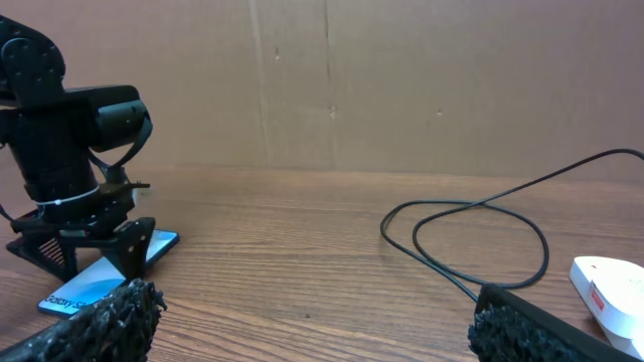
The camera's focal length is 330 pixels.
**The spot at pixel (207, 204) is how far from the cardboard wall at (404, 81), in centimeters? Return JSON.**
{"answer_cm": 40.0}

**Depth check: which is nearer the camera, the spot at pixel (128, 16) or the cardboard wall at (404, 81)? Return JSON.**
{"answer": "cardboard wall at (404, 81)"}

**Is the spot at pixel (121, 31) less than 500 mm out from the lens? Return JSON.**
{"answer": false}

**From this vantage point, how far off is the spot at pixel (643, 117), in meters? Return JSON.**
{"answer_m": 0.482}

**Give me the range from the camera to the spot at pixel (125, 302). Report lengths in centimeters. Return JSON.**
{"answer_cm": 7.9}

